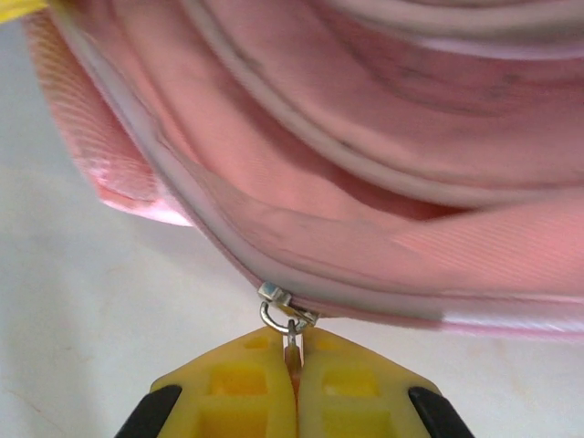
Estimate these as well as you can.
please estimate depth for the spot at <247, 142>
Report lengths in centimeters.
10 centimeters.

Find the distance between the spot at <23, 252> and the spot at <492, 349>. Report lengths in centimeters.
27 centimeters.

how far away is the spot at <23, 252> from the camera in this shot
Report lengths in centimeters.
23 centimeters.

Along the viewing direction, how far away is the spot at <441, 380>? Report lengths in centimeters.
14 centimeters.

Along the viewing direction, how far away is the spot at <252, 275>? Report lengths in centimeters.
10 centimeters.

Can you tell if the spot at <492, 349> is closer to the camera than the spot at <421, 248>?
No.

